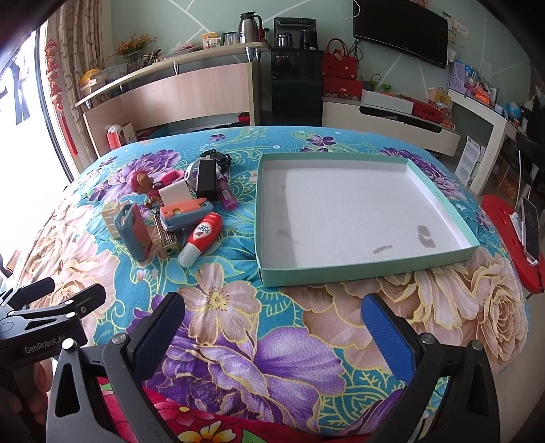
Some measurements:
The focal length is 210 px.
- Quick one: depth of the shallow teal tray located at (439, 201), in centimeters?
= 25.5
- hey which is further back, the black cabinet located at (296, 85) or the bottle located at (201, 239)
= black cabinet
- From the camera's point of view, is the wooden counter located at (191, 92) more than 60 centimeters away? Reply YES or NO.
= YES
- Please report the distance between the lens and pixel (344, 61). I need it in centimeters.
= 104.5
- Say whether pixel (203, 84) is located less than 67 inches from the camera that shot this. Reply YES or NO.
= YES
